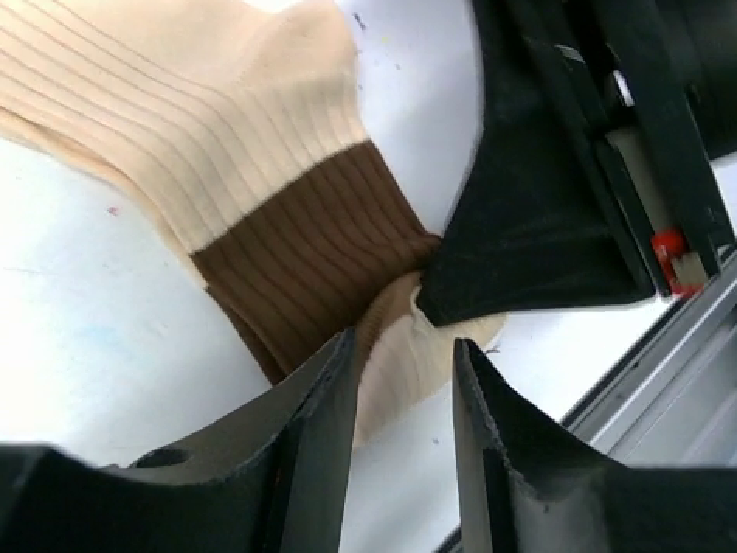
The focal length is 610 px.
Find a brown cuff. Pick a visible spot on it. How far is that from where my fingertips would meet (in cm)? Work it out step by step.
Where the fingertips would meet: pixel (404, 349), depth ~ 14.9 cm
Brown cuff: pixel (304, 264), depth ~ 20.4 cm
Forward = object depth - fingertip depth = 20.4 - 14.9 = 5.5 cm
Right of the fingertips ~ -3.6 cm
Down from the fingertips ~ -2.2 cm
Straight-line distance = sqrt(forward**2 + right**2 + down**2) = sqrt(5.5**2 + (-3.6)**2 + (-2.2)**2) = 6.9 cm
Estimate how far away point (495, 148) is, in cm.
16.2
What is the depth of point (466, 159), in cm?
25.1
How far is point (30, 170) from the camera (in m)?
0.175
